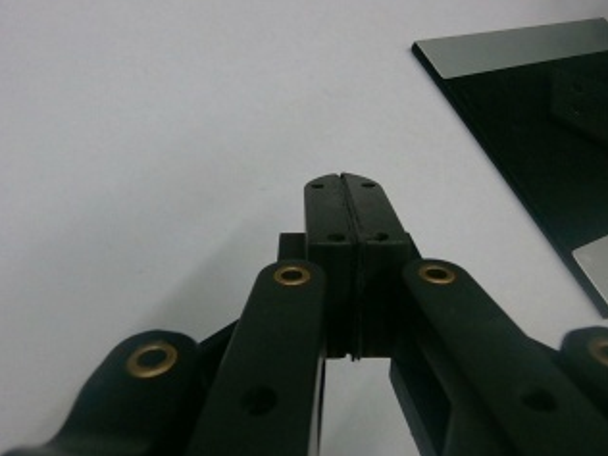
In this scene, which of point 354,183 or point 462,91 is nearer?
point 354,183

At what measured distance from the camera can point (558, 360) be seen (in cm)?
6.0

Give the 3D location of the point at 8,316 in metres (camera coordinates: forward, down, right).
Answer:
(0.122, 0.026, -0.086)

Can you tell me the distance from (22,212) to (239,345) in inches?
4.56

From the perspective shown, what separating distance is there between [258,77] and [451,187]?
9.9cm

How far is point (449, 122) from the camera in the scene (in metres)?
0.202

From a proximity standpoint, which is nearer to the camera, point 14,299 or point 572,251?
point 14,299

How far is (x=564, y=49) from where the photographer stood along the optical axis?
0.255 meters

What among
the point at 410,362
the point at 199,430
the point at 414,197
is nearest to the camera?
the point at 199,430

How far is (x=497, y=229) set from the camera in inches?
6.91

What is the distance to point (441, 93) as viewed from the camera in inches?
8.34

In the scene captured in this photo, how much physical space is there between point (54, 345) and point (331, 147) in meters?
0.123

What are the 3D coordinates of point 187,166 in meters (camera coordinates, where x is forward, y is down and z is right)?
(0.160, -0.023, -0.044)

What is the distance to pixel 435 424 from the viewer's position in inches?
2.63

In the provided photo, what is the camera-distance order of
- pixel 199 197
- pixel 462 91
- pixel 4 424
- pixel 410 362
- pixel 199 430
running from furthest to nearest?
pixel 462 91 → pixel 199 197 → pixel 4 424 → pixel 410 362 → pixel 199 430

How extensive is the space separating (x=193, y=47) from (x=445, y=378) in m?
0.182

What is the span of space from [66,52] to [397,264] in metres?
0.168

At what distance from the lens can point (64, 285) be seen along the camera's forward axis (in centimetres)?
12.9

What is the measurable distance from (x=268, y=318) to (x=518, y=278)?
136 mm

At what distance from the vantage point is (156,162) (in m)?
0.157

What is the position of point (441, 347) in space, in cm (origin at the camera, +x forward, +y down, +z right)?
(6.1, 1.8, 2.0)

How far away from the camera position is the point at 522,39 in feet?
0.826
